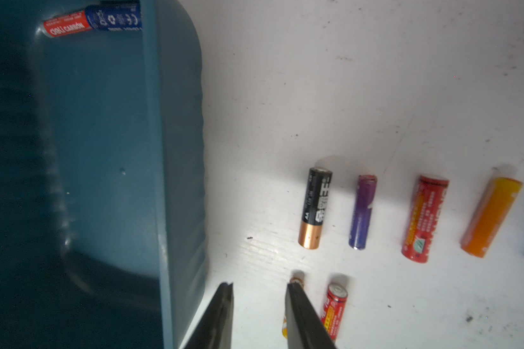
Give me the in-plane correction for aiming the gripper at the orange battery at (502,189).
Right 12.9cm, up 3.1cm

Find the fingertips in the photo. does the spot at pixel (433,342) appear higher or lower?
Lower

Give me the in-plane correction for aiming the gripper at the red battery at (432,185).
Right 9.5cm, up 3.1cm

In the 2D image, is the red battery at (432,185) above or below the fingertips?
Above

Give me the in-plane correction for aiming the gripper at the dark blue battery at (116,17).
Left 8.7cm, up 11.0cm

